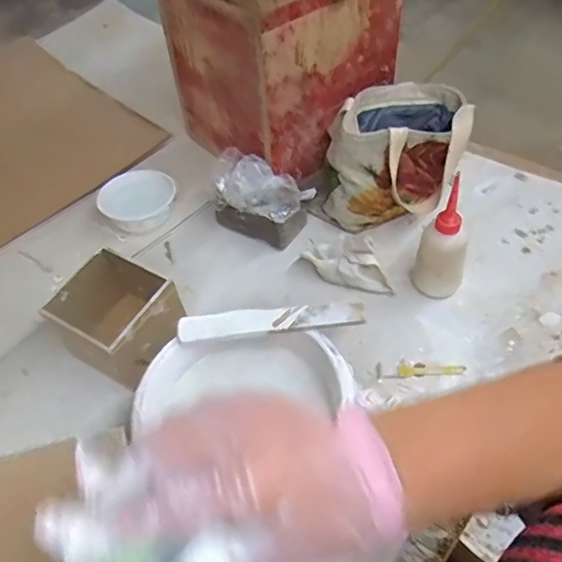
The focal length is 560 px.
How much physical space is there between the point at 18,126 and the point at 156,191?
0.378m

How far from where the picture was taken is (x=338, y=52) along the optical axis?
2.509ft

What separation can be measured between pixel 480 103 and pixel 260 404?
2439mm

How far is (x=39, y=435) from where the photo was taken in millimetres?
668

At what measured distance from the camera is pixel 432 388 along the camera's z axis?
655mm

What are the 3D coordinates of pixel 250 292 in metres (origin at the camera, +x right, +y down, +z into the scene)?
(-0.043, 0.016, 0.781)

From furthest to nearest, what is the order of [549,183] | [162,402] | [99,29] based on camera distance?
[99,29], [549,183], [162,402]

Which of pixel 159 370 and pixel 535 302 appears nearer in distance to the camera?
pixel 159 370

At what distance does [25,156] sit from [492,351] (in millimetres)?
812

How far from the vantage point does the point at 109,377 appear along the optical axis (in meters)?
0.698

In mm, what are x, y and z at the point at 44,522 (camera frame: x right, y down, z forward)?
(-103, 105, 245)

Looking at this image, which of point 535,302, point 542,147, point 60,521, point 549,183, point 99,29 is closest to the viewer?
point 60,521

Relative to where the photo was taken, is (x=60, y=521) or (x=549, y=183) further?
(x=549, y=183)

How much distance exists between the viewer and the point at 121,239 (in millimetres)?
848

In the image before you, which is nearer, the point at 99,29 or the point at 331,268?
the point at 331,268

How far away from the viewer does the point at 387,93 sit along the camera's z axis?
82.0cm

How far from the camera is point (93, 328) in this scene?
2.230 feet

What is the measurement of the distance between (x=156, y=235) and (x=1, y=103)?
51.8cm

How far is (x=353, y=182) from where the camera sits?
30.02 inches

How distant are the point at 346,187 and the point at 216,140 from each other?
0.884 ft

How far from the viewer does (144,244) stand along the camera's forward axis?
0.837m

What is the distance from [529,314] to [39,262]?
2.231 feet

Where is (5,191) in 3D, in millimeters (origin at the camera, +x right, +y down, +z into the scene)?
(-455, -148, 927)
